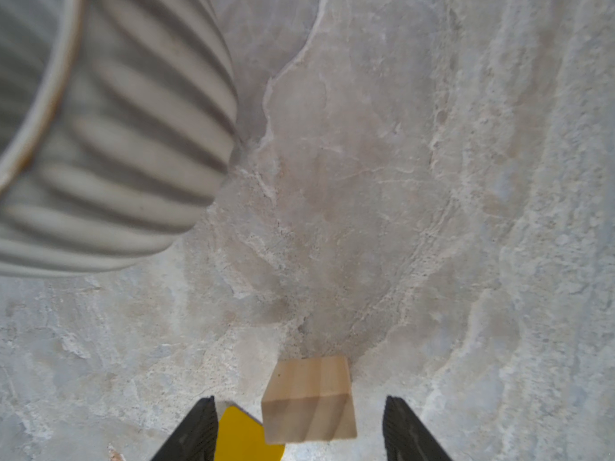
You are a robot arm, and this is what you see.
Compute the up-down displacement of the loose yellow block located at x=245, y=451 from the gripper's pointing axis in the gripper's own frame. Give it in metres.

0.036 down

I'm aiming for the loose yellow block located at x=245, y=451: left or right from here?

left

The plain natural cube located at x=309, y=401: offset from the fingertips, in the hand frame, in metres?

0.005 to the right / 0.003 up / 0.003 forward

distance from camera to the loose yellow block located at x=245, y=451, in metres? Number only.

0.121

